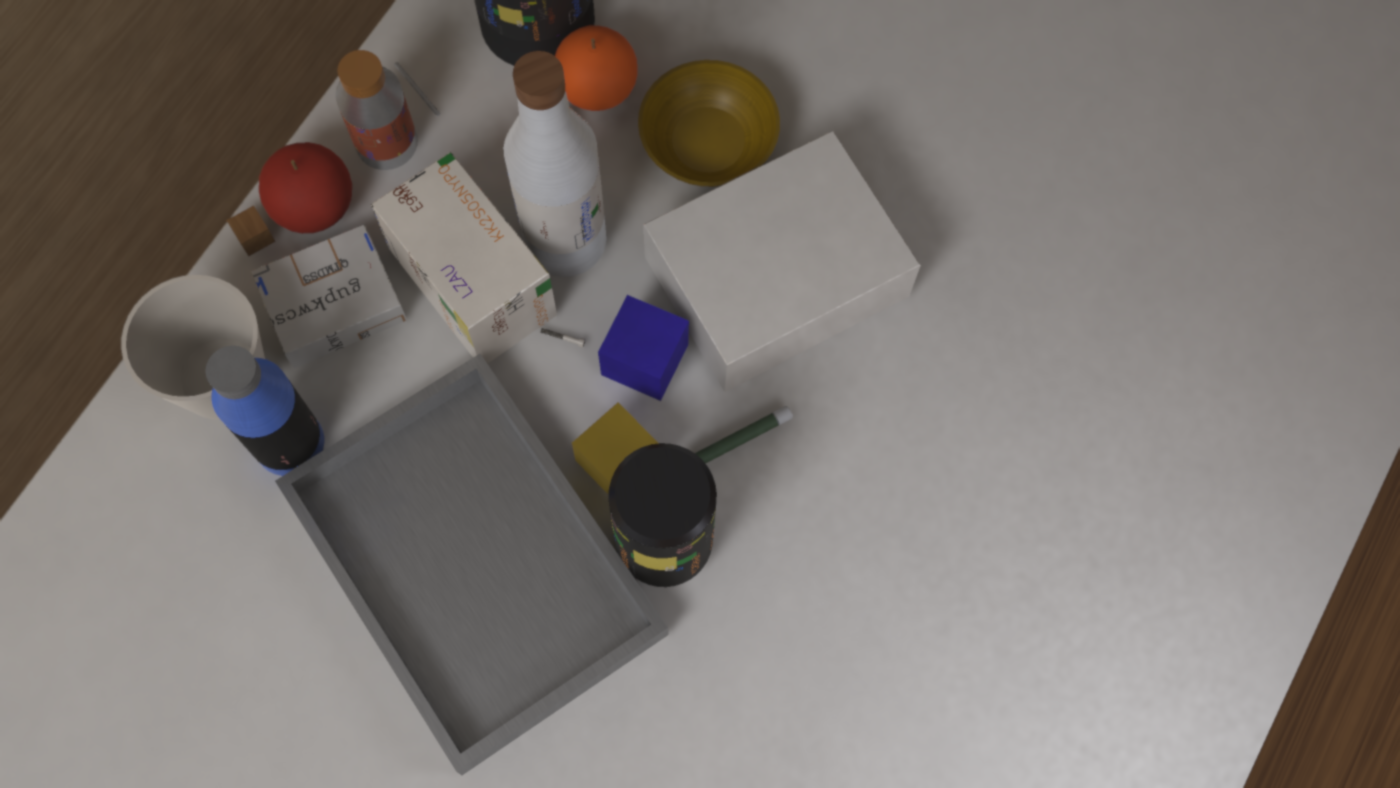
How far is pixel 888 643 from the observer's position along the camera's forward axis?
104.0cm

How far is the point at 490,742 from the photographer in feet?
3.245

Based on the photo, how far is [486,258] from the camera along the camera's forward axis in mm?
1045

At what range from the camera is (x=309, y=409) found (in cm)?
104.8

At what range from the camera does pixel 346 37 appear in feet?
5.936

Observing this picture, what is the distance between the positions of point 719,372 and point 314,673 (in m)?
0.337

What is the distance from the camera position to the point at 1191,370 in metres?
1.106

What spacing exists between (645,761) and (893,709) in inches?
6.54

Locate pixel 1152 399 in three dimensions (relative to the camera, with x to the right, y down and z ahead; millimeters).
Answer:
(319, 4, 1099)

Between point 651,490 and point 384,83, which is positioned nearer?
point 651,490

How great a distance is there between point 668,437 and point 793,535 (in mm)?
110

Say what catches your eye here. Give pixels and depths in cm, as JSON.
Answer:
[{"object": "can", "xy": [663, 513], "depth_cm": 94.1}]

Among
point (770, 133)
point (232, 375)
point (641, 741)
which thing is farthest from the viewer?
point (770, 133)

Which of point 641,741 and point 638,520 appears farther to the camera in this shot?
point 641,741

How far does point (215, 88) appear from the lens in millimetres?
1611

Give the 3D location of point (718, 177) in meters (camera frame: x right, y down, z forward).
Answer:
(0.014, -0.158, 1.140)

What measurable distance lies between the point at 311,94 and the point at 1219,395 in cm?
113.0

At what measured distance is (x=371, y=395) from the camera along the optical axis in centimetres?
109.2
